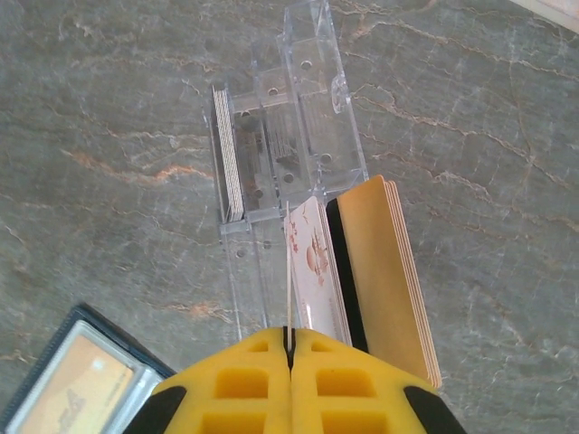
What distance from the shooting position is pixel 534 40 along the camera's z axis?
273 millimetres

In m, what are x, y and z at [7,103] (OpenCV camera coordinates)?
(-0.259, -0.100, 0.318)

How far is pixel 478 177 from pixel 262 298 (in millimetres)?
182

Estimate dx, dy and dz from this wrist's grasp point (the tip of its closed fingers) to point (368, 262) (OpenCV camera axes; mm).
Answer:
(33, -14, 63)

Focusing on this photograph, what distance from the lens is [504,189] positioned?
256mm

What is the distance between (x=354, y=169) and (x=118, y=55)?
9.25 inches

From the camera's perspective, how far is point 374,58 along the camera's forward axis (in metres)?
0.29

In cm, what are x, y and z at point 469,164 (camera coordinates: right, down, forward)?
(13.2, -3.7, 26.2)

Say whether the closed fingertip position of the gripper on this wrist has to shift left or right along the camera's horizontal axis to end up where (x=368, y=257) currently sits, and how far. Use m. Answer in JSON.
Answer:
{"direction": "right", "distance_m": 0.033}

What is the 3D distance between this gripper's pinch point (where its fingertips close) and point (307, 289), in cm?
9.6

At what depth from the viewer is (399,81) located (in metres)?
0.28

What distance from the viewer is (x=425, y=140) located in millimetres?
269

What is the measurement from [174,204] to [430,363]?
218 millimetres

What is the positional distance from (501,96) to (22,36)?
1.395 ft

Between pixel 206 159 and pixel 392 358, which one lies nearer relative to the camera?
pixel 392 358

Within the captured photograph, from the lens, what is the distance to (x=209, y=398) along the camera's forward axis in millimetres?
62

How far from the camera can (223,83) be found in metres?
0.30

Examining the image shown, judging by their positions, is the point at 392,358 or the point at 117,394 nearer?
the point at 392,358

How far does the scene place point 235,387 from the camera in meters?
0.07

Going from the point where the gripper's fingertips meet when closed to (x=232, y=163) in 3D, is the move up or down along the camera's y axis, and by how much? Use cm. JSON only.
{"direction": "up", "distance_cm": 6.8}

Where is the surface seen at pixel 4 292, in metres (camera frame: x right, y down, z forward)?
(-0.235, 0.064, 0.285)

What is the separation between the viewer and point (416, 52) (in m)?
0.28

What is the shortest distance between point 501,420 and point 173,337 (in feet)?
0.76

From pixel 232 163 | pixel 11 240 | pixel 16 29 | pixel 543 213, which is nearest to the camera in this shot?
pixel 232 163

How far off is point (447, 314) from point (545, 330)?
0.209 feet

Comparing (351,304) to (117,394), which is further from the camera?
(117,394)

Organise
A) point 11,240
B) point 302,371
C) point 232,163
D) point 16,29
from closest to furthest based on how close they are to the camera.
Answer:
point 302,371, point 232,163, point 11,240, point 16,29
